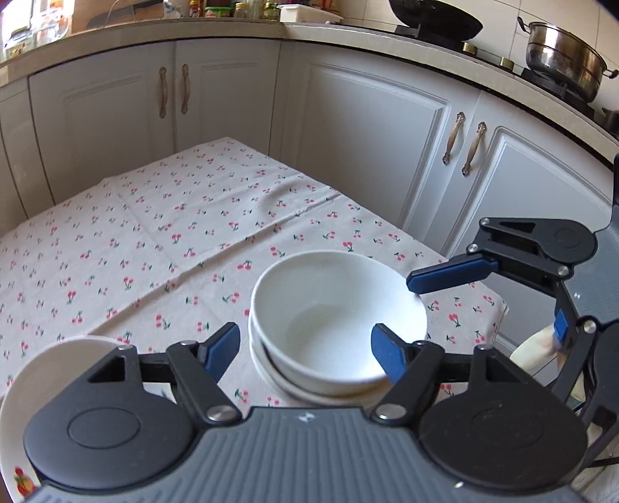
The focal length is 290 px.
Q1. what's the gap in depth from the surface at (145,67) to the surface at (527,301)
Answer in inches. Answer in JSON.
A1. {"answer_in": 4.6}

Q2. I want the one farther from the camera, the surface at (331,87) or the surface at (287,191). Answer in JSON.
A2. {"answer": "surface at (331,87)"}

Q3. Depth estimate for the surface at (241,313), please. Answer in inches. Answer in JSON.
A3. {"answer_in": 10.6}

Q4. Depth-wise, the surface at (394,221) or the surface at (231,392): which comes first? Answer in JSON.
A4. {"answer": "surface at (231,392)"}

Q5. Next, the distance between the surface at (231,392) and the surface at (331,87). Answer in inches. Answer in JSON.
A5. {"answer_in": 32.7}

